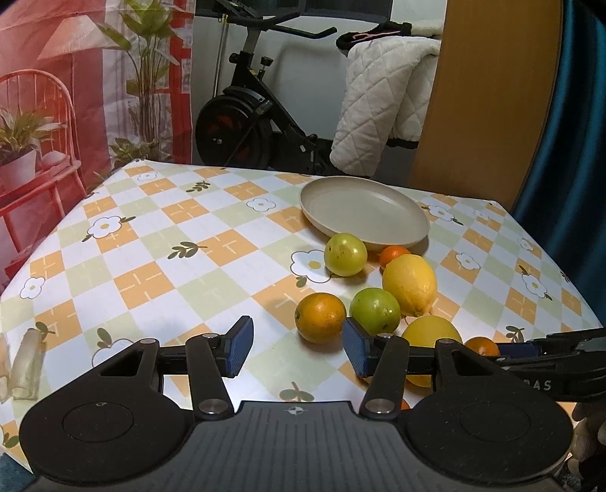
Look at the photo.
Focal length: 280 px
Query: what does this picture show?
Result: a robot gripper over a table with a bunch of round fruits and an empty plate on a checked floral tablecloth, with an exercise bike in the background.
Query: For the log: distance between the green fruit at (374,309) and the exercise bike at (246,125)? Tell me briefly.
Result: Looks like 116.0 cm.
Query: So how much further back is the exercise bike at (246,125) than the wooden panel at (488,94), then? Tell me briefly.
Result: 68.0 cm behind.
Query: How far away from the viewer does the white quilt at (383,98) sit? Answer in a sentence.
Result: That's 71.6 cm.
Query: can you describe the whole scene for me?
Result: a black two-fingered gripper reaches over a table with a checked, flowery tablecloth, where green, yellow and orange fruits sit near an empty beige plate. another robot gripper pokes in from the right. behind the table there's an exercise bike with a white quilted item hanging by it, a brown panel, a blue curtain and a red backdrop with plants and a chair on it.
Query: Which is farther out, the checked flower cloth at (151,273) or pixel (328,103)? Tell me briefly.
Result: pixel (328,103)
